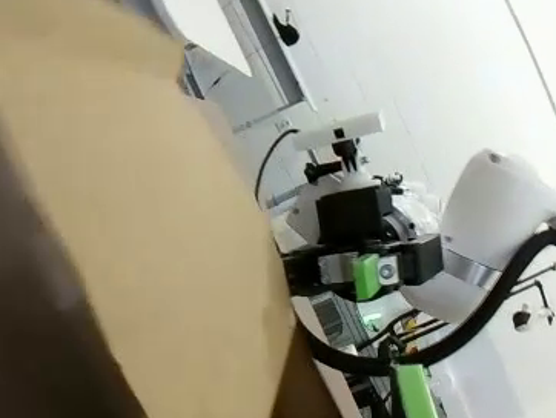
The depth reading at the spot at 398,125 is 387 cm.
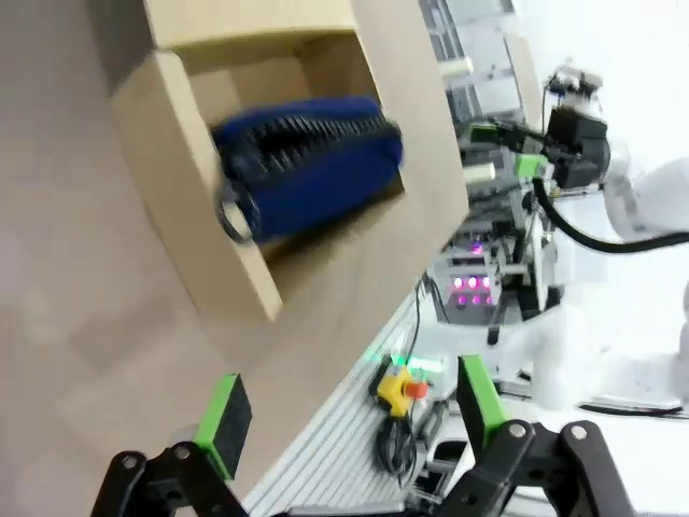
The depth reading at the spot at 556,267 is 228 cm.
